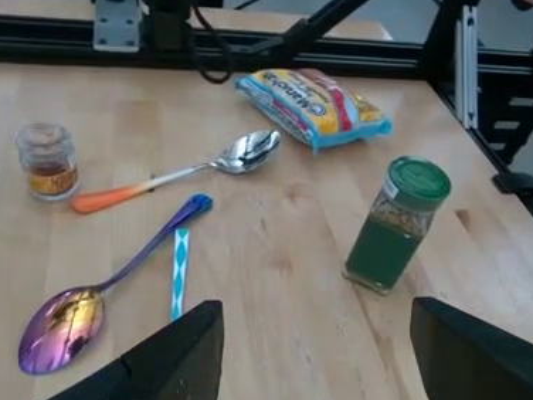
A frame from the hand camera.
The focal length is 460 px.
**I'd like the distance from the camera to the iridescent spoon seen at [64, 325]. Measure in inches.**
around 11.7 in

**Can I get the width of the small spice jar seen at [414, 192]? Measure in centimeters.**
around 4.1 cm

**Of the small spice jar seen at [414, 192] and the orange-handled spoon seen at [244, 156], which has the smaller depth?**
the small spice jar

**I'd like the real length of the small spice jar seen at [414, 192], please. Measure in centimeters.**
around 10.8 cm

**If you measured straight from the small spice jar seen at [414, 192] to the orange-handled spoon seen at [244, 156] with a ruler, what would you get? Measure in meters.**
around 0.187 m

